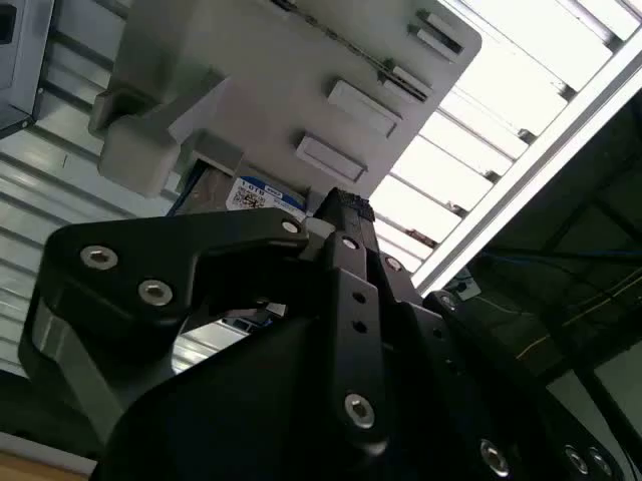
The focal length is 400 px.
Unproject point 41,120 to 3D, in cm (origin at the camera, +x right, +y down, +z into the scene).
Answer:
(-22.1, -9.4, 31.3)

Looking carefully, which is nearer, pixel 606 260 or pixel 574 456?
pixel 574 456

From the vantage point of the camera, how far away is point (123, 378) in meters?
0.065

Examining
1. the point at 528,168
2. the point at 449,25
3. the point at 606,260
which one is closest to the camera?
the point at 449,25

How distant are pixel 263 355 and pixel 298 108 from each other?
251 millimetres

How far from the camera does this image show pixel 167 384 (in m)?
0.062

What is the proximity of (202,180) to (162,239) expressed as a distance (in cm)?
19.1

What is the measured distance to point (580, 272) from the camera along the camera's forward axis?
4.435 ft

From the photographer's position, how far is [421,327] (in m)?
0.094

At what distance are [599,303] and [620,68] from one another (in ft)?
4.683

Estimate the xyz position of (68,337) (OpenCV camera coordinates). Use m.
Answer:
(-0.044, 0.017, 0.069)

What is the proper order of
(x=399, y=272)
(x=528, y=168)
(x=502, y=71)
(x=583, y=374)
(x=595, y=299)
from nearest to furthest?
(x=399, y=272), (x=502, y=71), (x=528, y=168), (x=583, y=374), (x=595, y=299)

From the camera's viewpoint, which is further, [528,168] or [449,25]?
[528,168]

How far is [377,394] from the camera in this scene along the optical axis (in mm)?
68

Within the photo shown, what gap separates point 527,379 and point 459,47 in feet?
0.739

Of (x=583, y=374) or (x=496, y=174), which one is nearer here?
(x=496, y=174)

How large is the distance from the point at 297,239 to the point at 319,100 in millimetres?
209

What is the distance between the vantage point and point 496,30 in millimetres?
274

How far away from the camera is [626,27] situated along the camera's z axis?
270 mm

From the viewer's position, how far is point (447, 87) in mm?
288

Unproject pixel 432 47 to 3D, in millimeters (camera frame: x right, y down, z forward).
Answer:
(73, -123, 254)

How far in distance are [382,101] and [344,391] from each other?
0.262 metres

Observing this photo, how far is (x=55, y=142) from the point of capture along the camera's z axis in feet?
1.060
